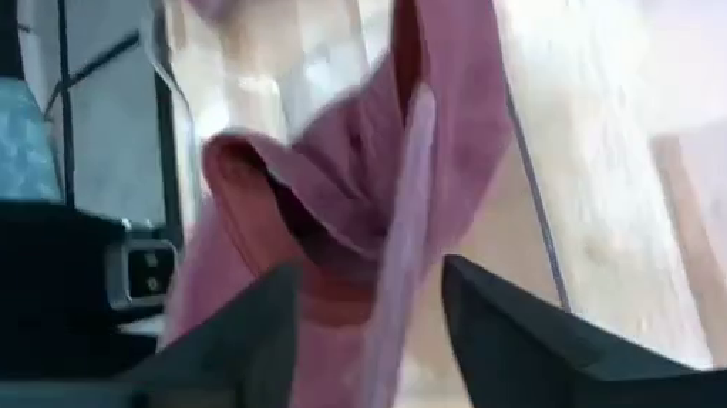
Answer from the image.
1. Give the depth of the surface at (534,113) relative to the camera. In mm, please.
about 246 millimeters
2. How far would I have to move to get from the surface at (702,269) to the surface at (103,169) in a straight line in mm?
about 2098 millimeters
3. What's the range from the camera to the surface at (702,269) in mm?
about 208 millimeters
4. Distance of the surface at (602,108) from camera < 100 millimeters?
no
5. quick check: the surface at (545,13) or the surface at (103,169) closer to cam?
the surface at (545,13)
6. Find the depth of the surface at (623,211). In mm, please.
about 223 millimeters
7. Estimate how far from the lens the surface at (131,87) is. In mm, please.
about 1834 millimeters
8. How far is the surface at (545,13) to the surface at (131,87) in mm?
about 1937 millimeters
